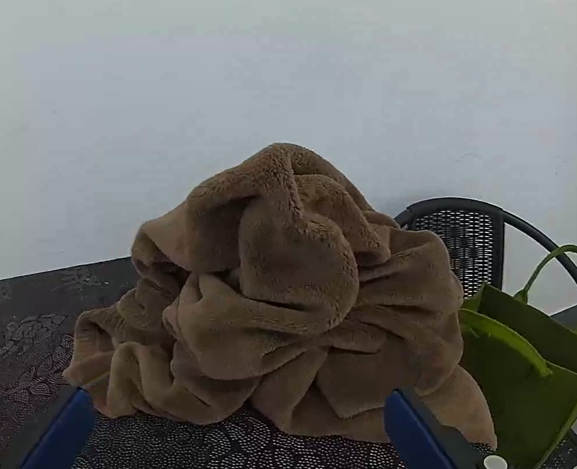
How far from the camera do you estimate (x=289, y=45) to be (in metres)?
0.574

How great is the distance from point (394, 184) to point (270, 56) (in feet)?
1.109

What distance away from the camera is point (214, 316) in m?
0.215

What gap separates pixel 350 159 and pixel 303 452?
0.537 meters

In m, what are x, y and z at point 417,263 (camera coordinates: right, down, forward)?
(0.103, 0.020, 0.272)

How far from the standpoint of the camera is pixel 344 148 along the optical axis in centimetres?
65.2

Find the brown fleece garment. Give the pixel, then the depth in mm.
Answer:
(279, 306), 215 mm

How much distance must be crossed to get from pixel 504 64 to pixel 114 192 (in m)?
0.893

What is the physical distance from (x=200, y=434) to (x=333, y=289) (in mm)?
156

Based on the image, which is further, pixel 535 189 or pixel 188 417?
pixel 535 189

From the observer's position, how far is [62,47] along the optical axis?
1.571 ft

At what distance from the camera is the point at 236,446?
0.757 ft

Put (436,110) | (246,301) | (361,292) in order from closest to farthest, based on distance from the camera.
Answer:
(246,301), (361,292), (436,110)

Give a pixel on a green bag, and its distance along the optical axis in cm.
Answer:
(528, 369), 35.3 cm

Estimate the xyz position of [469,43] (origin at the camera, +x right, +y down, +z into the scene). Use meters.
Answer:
(0.409, -0.429, 0.638)

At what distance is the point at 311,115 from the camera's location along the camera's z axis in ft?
2.034

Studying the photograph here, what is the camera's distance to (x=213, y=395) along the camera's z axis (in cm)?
23.6

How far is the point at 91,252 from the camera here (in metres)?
0.595

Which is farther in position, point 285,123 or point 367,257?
point 285,123

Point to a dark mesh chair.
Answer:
[464, 236]
